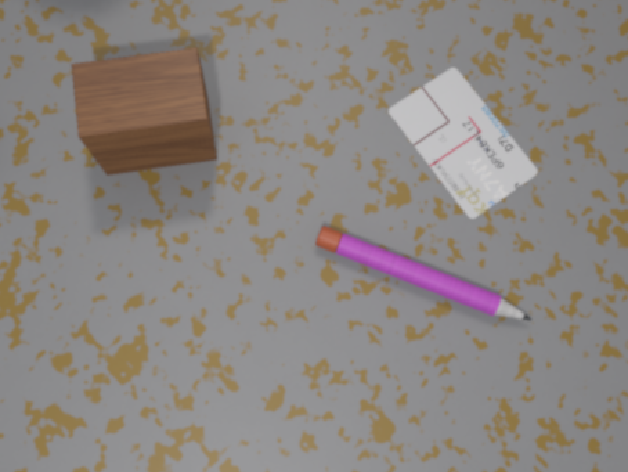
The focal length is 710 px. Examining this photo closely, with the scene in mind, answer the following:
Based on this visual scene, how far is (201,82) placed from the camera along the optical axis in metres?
0.369

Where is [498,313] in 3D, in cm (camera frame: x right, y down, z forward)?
(10.6, 4.4, 40.6)

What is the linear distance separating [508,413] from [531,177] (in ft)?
0.466

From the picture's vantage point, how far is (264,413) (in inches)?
15.55

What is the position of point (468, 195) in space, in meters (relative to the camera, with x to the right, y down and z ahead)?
(0.094, -0.024, 0.430)

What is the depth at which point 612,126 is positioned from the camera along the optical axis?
446 mm

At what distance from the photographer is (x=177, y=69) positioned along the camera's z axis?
36.9cm

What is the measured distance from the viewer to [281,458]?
1.280ft

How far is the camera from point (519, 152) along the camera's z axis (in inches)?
17.23

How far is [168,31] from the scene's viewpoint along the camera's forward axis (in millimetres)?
444

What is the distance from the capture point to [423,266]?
16.07 inches
